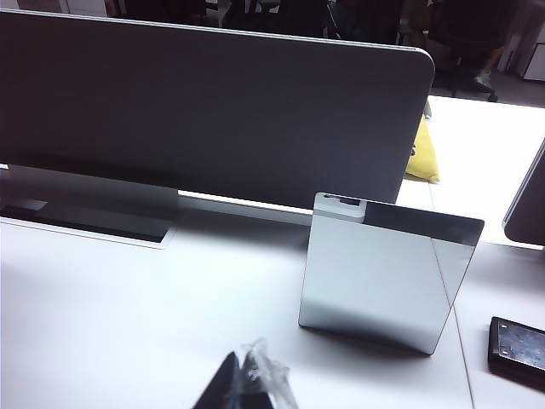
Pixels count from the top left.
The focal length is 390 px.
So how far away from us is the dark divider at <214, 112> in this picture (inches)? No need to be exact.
It's roughly 27 in from the lens.

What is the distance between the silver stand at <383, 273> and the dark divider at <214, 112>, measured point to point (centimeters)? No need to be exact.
Around 40 cm, point to point.

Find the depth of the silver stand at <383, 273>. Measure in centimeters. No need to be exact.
Its depth is about 51 cm.

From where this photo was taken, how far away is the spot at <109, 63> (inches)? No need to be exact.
About 26 in from the camera.

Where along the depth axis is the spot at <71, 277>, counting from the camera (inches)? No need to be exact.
Around 25 in.

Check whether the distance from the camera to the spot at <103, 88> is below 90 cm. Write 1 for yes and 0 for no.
1

